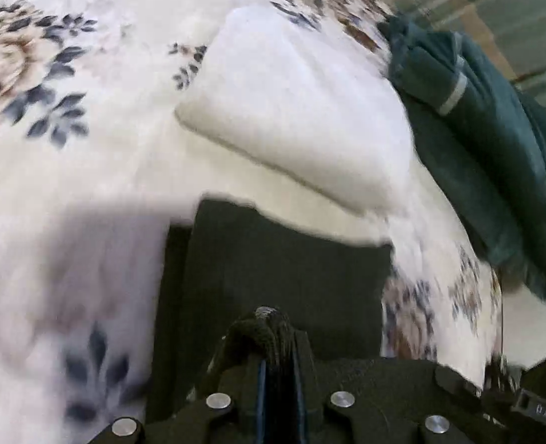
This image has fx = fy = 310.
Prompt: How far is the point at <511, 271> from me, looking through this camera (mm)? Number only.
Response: 632

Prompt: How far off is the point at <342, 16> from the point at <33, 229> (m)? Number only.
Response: 0.630

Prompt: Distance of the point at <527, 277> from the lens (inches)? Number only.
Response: 23.9

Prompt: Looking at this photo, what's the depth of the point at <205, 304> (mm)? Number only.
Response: 204

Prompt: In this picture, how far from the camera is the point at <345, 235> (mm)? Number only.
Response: 343

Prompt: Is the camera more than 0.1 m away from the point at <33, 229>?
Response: yes

